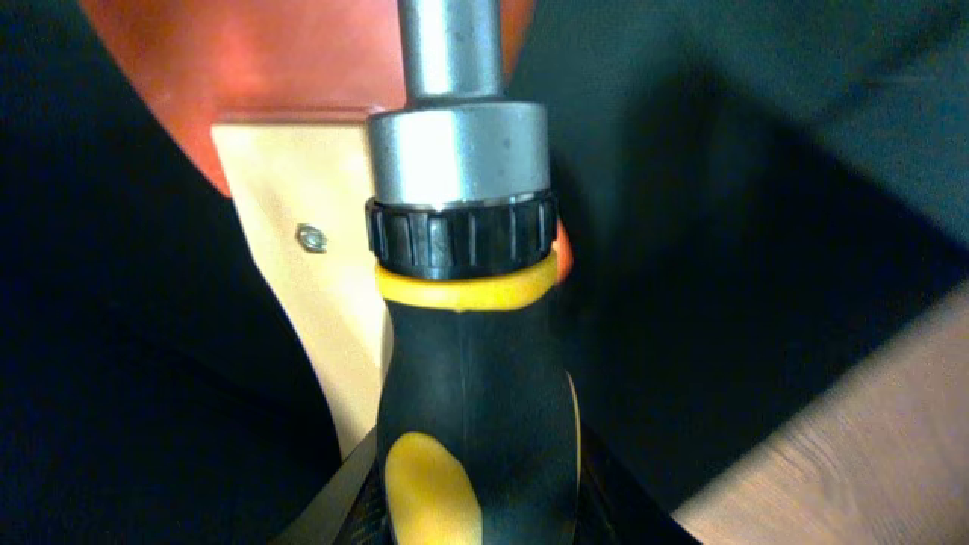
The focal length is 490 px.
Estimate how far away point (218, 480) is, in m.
0.127
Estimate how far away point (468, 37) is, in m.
0.059
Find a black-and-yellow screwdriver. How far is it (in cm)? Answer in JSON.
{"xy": [479, 411], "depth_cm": 6.5}
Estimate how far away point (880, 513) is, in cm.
42.4
